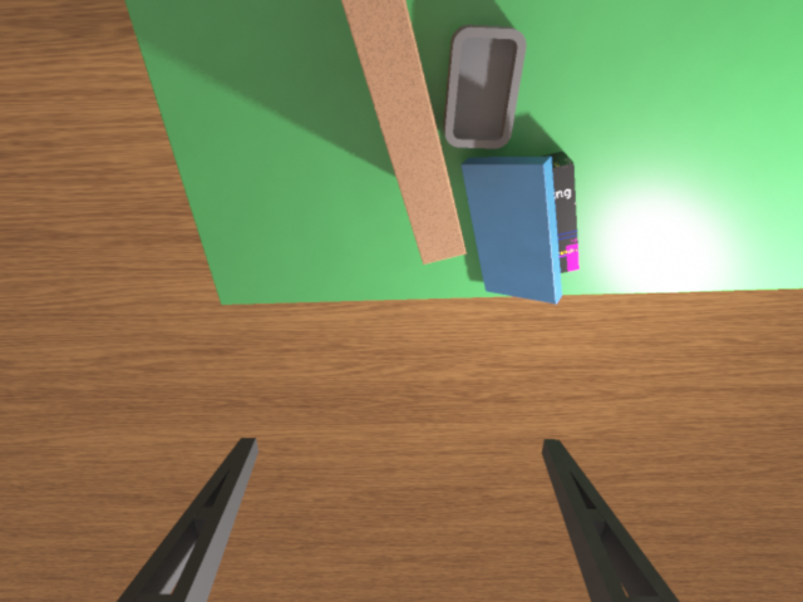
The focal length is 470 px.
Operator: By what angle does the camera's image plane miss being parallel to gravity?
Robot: 54 degrees
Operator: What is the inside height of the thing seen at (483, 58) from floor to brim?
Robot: 16 mm
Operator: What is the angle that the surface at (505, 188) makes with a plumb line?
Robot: 54 degrees
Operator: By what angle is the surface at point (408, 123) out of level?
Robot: 0 degrees
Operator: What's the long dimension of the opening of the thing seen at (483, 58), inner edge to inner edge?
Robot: 90 mm
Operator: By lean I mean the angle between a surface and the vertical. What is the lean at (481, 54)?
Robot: 90 degrees
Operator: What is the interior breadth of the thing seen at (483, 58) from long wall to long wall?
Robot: 51 mm
